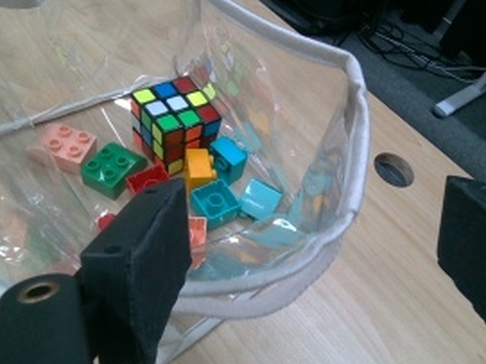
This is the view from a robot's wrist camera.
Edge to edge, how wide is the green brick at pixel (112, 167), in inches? Roughly 1.7 in.
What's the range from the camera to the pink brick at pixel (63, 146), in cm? Roughly 32.0 cm.
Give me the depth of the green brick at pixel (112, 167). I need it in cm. Roughly 32.1 cm.
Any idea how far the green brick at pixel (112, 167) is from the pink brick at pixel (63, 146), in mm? Roughly 44 mm.
